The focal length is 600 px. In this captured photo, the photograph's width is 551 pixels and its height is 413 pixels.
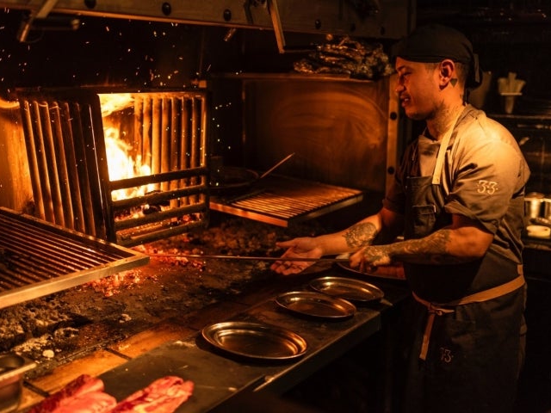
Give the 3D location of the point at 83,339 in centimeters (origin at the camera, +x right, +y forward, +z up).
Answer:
(-94, 292, -65)

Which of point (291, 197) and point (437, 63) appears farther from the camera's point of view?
point (291, 197)

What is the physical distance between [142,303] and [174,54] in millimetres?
1946

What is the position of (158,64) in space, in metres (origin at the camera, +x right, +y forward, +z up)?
(-0.84, 4.27, 1.01)

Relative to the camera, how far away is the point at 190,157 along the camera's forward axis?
390 centimetres

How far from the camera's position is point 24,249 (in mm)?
2794

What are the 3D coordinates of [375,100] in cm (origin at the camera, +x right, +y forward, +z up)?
(77, 458, 82)

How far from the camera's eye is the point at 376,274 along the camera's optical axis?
4073mm

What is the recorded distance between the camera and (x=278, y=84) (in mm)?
5129

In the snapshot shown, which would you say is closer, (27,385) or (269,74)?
(27,385)

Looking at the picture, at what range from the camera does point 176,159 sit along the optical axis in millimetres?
3835

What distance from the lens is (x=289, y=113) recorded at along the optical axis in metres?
5.13

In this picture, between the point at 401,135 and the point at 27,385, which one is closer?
the point at 27,385

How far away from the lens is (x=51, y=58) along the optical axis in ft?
11.6

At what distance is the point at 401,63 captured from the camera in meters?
3.37

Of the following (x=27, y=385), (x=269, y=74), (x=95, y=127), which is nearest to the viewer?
(x=27, y=385)

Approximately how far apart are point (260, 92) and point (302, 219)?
170 centimetres

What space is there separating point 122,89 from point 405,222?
5.94 feet

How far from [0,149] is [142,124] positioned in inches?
32.4

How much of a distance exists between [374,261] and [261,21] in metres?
1.46

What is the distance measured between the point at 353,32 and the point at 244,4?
109cm

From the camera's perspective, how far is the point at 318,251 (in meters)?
3.86

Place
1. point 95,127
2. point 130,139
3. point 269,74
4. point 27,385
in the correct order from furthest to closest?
point 269,74, point 130,139, point 95,127, point 27,385
